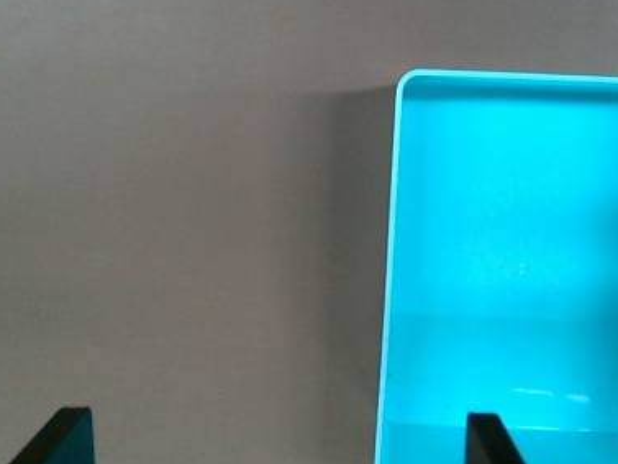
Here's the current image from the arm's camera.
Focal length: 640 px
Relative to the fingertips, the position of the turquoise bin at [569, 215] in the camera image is higher.
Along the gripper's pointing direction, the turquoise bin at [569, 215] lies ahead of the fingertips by 35.9 cm.
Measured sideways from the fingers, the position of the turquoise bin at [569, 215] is 21.5 cm right.
